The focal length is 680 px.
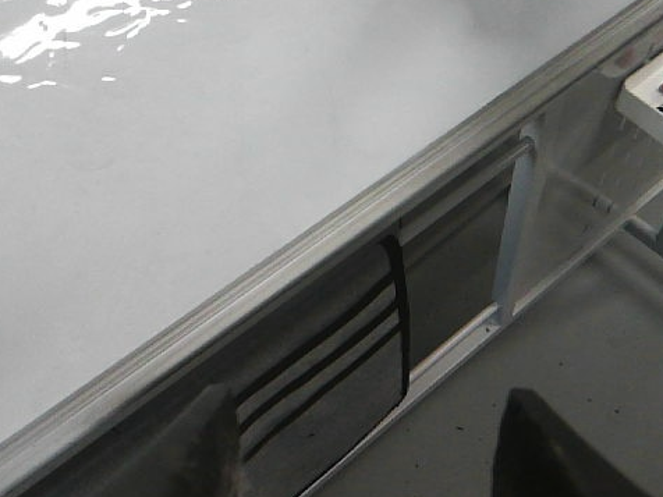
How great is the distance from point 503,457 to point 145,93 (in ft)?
0.78

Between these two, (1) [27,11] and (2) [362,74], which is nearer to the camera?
(1) [27,11]

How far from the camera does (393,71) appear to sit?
1.137 ft

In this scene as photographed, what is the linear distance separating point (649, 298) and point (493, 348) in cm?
30.0

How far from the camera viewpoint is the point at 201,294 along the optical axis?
1.069 feet

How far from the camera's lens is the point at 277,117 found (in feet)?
1.06

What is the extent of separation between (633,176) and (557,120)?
0.964 feet

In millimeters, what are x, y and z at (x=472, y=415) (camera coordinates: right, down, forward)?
(233, 276, 1127)

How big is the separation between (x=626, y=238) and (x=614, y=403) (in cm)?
33.2

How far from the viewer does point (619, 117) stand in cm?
60.9

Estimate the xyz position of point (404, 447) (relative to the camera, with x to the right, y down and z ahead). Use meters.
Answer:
(0.118, 0.321, 1.108)

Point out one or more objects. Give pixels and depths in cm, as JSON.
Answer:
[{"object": "white tray", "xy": [648, 107], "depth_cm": 54.7}]

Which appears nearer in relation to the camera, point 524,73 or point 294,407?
point 524,73

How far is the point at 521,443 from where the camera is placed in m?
0.10

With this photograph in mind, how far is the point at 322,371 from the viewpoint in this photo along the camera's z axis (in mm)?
510

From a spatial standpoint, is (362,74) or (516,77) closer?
(362,74)

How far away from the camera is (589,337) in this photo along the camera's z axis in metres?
1.18

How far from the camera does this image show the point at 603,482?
0.08m
